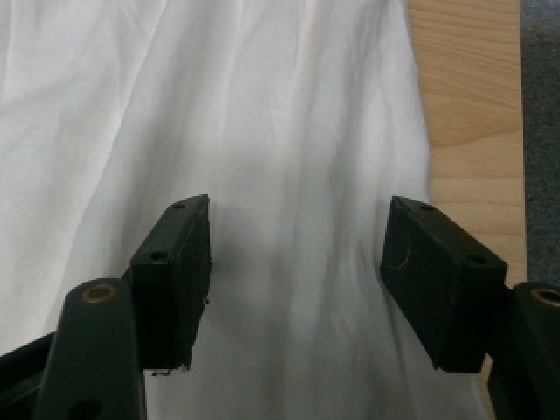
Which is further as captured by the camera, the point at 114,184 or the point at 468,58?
the point at 468,58

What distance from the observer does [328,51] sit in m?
0.131

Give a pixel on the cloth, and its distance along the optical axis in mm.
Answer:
(67,132), 129 mm

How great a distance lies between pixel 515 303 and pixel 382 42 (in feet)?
0.351

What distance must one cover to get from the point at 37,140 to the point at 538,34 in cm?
136.9

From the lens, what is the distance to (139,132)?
0.113m

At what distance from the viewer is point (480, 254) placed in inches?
2.83

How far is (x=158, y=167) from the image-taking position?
111 mm

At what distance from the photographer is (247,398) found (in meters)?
0.089

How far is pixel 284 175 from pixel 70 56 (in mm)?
101

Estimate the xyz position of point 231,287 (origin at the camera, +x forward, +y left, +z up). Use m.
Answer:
(0.097, 0.012, -0.020)

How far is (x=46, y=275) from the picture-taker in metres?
0.106

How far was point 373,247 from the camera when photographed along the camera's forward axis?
0.102 metres

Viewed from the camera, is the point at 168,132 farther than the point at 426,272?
Yes

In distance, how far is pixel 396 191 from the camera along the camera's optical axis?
10.7 centimetres

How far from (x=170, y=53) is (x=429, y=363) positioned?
0.130 meters

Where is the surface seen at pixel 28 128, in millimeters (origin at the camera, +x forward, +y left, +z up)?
(130, 89, 29)

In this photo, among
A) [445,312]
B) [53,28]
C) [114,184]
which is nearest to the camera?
[445,312]
